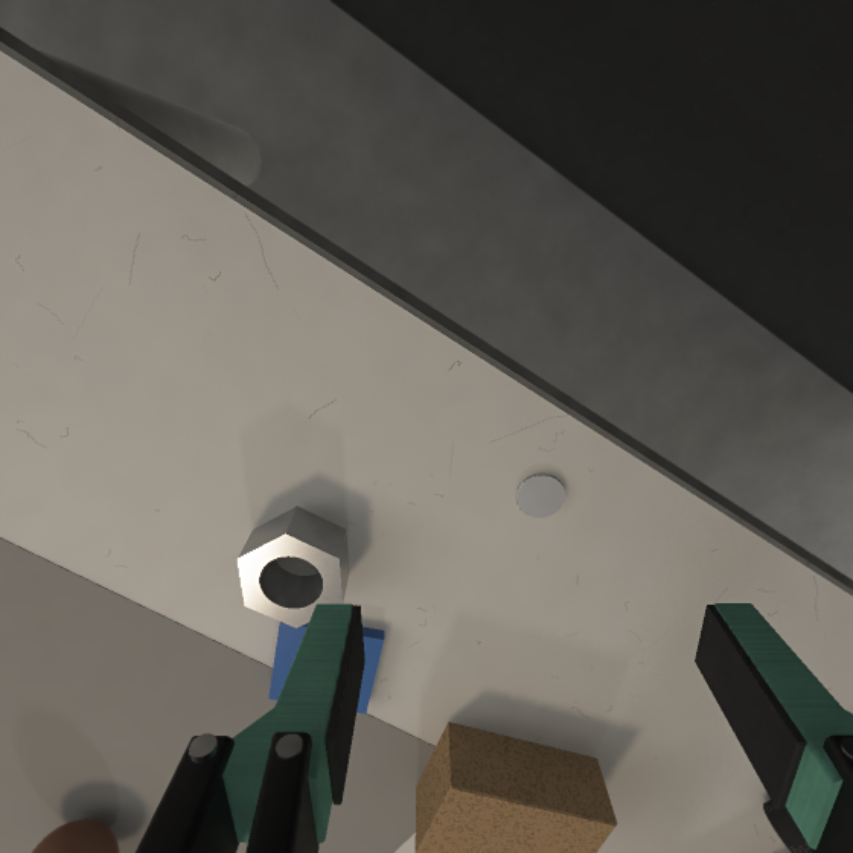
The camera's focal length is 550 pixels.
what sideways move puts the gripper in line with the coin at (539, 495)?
1.8 centimetres to the right
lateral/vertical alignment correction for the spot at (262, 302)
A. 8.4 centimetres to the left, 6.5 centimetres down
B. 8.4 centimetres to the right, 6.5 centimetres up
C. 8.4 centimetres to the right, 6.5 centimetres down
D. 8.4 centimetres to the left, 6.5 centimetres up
D
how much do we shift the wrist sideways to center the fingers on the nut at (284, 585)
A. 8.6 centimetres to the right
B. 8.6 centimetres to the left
B
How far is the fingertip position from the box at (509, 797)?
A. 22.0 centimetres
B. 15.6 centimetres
B
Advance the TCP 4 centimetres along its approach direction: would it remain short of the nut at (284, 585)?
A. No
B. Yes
B
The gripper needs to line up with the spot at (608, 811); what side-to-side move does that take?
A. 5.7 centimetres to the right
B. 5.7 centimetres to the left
A
